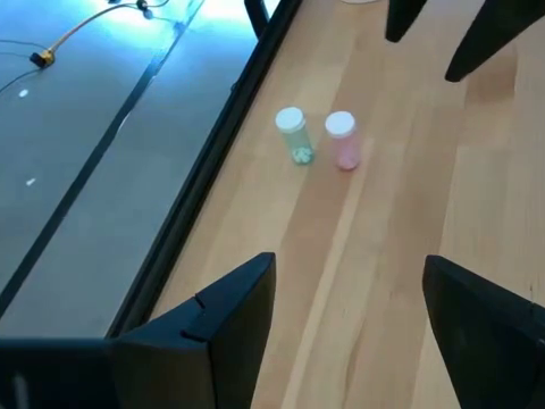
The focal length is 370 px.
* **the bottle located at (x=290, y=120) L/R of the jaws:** Left
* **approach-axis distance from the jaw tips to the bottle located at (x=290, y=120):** 0.252 meters
